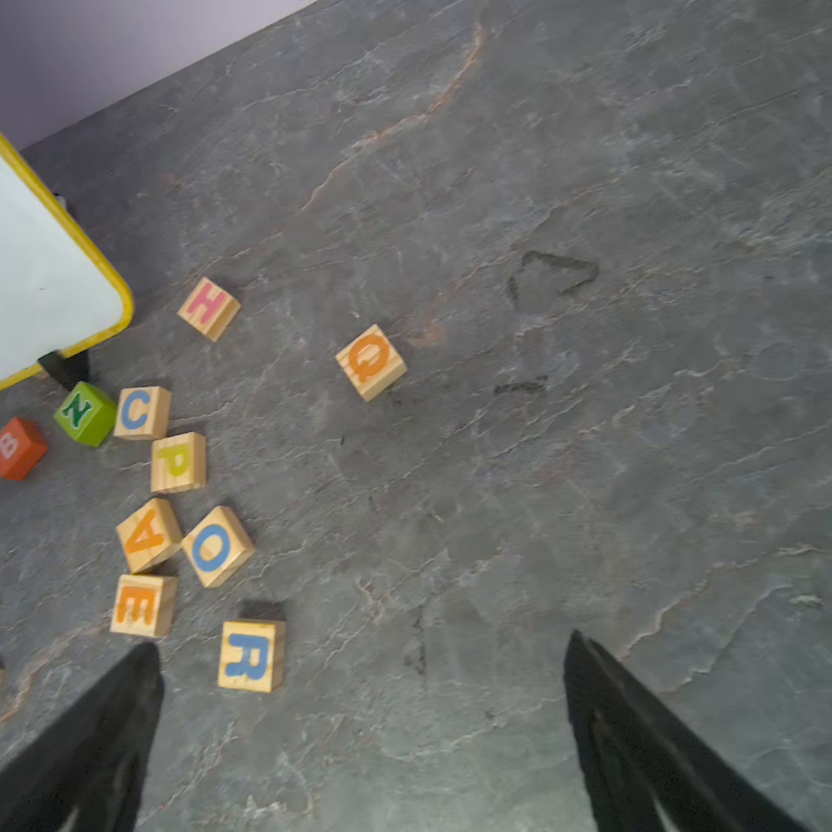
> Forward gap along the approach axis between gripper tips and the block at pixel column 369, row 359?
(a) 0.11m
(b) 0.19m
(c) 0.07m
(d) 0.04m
(b)
